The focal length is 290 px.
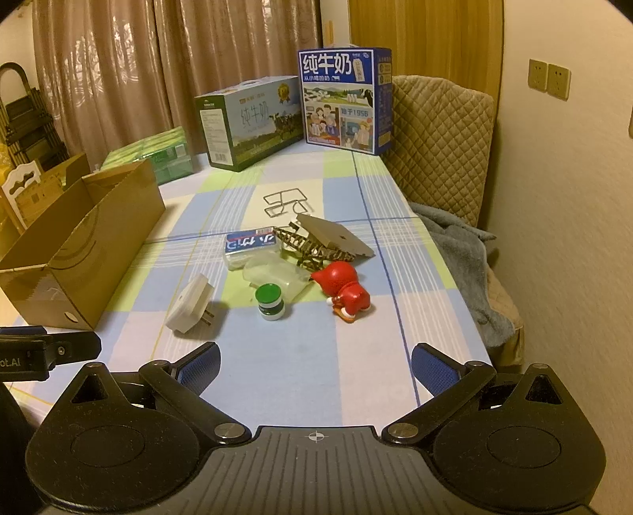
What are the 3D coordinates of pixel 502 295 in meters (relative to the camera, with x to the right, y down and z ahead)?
(0.550, 0.061, 0.748)

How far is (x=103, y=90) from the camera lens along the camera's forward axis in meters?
1.193

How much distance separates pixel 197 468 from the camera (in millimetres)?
44

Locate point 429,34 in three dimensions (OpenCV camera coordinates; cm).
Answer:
(32.8, -68.6, 59.5)

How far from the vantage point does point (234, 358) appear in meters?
0.313

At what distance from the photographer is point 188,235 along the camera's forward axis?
0.505 m

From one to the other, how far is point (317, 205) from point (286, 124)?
0.370 metres

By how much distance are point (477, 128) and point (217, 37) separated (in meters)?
1.407

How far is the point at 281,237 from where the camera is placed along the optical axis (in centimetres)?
43.1

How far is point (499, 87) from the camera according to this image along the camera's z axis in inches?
27.00

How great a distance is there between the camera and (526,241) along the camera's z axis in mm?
746

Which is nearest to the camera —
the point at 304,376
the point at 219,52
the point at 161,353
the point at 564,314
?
the point at 304,376

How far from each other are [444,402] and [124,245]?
526 mm

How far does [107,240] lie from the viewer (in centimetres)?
39.0

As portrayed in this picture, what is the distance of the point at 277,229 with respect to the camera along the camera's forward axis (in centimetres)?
47.4

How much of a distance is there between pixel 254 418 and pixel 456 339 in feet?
0.766

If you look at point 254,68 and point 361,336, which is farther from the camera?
point 254,68

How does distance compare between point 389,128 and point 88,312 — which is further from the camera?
point 389,128

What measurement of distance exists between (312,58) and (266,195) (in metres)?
0.396

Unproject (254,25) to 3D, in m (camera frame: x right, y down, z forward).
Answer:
(-0.317, -1.292, 1.115)

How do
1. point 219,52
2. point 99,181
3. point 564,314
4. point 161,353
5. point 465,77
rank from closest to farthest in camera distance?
point 161,353 < point 99,181 < point 564,314 < point 465,77 < point 219,52

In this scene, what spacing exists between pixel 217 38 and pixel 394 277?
5.386ft
